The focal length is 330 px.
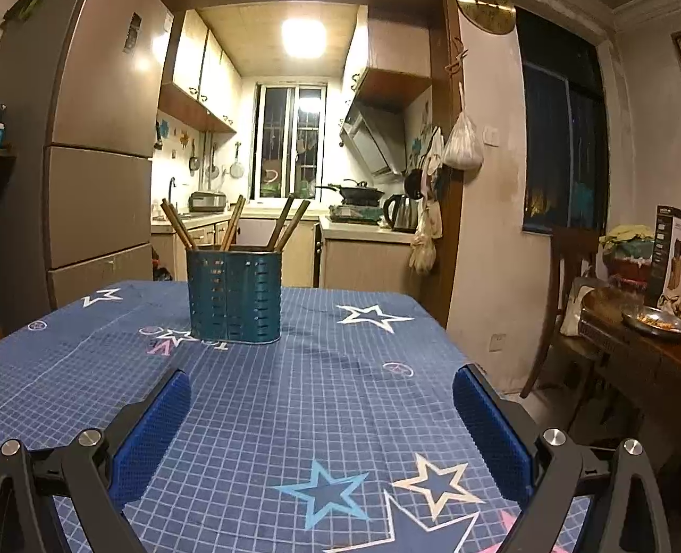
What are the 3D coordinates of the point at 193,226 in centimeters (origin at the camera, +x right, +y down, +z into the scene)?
(-91.0, -31.4, 188.0)

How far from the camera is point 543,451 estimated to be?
62 mm

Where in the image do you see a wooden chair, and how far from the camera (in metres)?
(563, 291), 1.448 metres

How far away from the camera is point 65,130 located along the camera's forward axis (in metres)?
0.601

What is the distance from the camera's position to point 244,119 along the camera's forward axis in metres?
3.181

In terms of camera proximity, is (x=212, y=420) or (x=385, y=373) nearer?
(x=212, y=420)

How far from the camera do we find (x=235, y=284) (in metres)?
0.459

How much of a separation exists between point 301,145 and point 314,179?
421 millimetres

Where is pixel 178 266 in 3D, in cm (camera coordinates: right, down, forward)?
(-89.6, -5.2, 166.7)

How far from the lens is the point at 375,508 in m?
0.200

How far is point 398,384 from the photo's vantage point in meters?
0.388

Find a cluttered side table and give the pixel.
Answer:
[665,347]

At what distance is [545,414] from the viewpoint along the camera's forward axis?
1.386m

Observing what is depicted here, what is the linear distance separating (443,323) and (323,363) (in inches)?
46.89

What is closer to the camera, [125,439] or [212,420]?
[125,439]

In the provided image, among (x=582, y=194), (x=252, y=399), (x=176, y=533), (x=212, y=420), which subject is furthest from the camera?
(x=582, y=194)

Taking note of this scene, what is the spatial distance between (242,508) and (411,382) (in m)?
0.261

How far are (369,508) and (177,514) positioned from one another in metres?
0.143

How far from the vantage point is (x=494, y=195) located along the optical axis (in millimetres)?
1369
